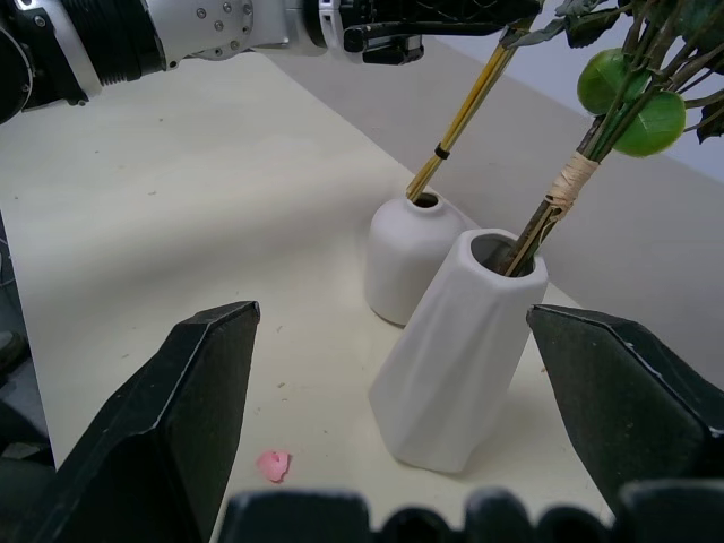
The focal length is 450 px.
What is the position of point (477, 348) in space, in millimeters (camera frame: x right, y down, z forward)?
(54, 35, 200)

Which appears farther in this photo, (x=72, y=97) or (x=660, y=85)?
(x=72, y=97)

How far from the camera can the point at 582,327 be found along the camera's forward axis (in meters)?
0.084

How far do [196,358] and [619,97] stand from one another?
0.163 m

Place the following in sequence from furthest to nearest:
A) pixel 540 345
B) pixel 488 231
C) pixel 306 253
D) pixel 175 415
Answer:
pixel 306 253
pixel 488 231
pixel 540 345
pixel 175 415

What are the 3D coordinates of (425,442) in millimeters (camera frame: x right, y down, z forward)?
(37, 91, 238)

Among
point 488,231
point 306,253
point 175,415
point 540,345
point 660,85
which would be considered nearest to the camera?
point 175,415

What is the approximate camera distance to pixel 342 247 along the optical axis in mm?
387

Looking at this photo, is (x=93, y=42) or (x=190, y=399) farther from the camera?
(x=93, y=42)

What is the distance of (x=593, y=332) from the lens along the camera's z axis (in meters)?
0.080

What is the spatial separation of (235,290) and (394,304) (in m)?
0.119

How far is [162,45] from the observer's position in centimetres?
25.4

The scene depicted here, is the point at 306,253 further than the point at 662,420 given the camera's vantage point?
Yes

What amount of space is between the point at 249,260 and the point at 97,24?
184mm

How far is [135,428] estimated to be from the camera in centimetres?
5.7

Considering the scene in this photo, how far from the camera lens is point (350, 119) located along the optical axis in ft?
1.887

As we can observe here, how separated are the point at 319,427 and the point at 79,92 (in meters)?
0.231

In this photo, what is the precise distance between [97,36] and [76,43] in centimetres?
1.1

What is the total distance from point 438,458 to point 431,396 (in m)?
0.044

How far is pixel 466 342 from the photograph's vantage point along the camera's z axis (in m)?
0.202

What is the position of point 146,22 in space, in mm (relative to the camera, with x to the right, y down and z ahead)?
(-115, -137, 243)

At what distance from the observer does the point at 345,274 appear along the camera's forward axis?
0.362 metres

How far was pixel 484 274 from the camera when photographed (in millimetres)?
190
